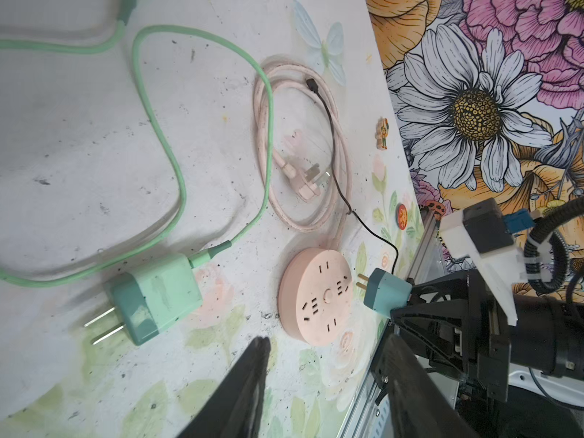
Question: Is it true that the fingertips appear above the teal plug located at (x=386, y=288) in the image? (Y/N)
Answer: N.

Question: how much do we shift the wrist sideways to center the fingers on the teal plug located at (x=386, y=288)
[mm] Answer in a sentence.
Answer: The horizontal offset in the image from the tool tip to the teal plug located at (x=386, y=288) is 66 mm right.

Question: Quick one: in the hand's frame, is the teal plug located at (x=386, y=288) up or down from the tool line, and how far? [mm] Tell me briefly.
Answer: Shift 102 mm down.

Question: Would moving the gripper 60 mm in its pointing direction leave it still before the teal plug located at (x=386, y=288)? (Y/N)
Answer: Y

